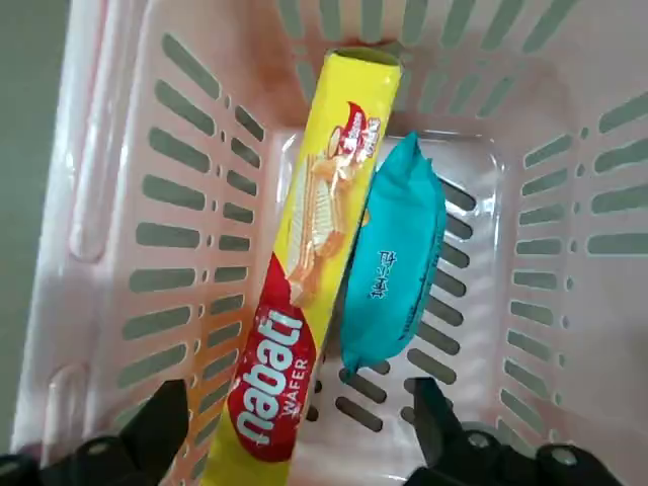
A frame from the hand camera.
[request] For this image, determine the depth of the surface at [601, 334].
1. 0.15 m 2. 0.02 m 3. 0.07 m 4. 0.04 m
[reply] 1. 0.15 m
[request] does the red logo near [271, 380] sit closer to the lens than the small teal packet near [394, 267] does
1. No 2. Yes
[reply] 2. Yes
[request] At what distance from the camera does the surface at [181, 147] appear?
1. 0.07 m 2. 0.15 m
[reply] 2. 0.15 m
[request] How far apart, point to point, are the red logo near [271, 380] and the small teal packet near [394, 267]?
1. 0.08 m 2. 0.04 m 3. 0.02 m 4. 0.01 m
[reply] 1. 0.08 m
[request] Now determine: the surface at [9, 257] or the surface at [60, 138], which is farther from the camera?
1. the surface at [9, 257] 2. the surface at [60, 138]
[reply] 1. the surface at [9, 257]
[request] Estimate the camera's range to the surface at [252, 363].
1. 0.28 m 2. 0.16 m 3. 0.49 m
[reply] 2. 0.16 m
